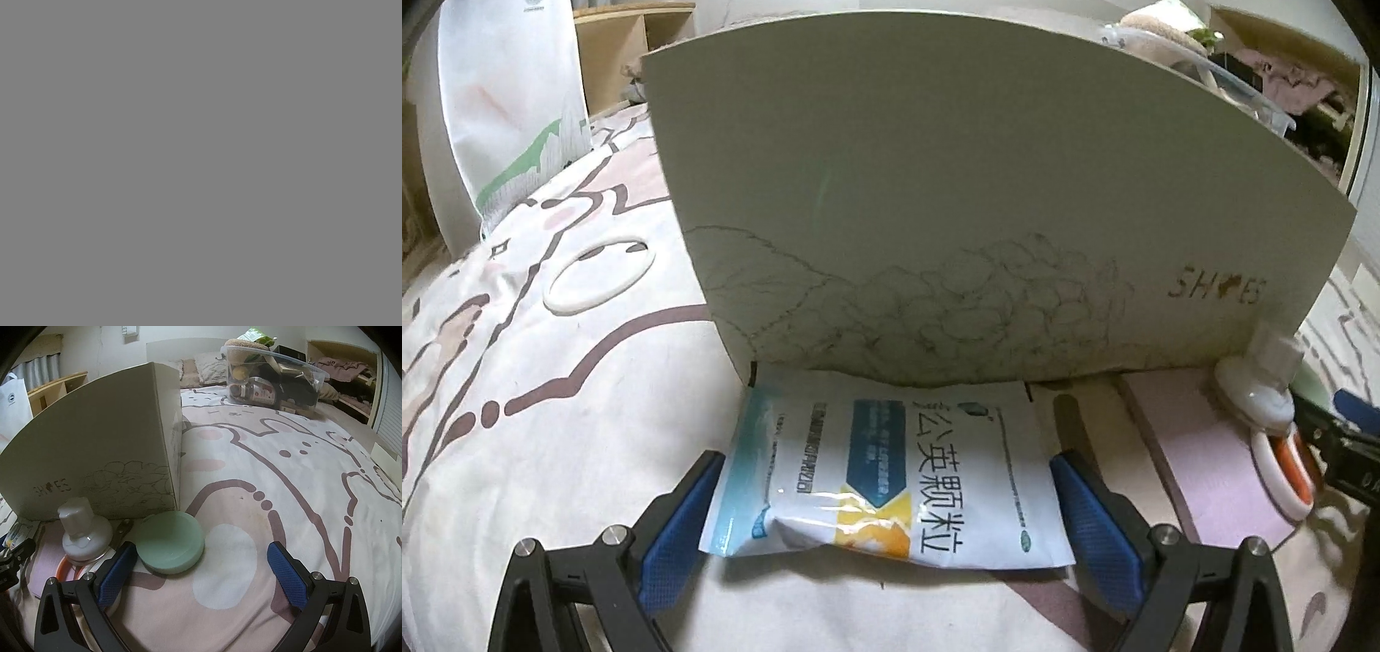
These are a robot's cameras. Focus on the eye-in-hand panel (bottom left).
Does the spot at [265, 467] or the spot at [251, 573] sit farther from the camera?
spot at [265, 467]
For the spot at [197, 491] and the round mint-green tin seen at [171, 542], how much farther from the camera is the first in millimeters? Digits only.
50
Which object, the spot at [198, 490] or the spot at [224, 584], has more distance to the camera?
spot at [198, 490]
Tell me if the spot at [86, 485] is beyond 40mm from the camera. Reply YES or NO.
YES
The spot at [224, 584] from the round mint-green tin seen at [171, 542], distance in millimeters? Digits only.
44
Distance of the spot at [329, 455] from the lens in millimeters? Digits only.
208
